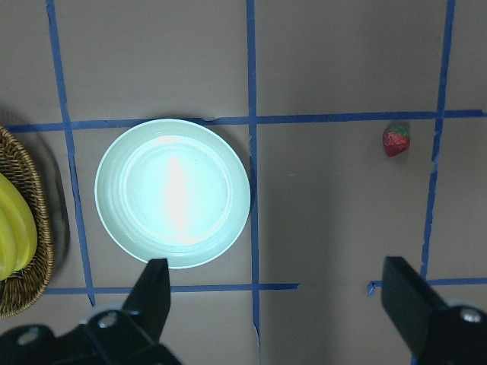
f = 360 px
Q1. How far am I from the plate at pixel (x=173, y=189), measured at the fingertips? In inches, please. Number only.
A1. 13.0

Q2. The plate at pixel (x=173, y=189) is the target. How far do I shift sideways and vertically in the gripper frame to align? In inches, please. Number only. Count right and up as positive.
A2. -4.7, -1.4

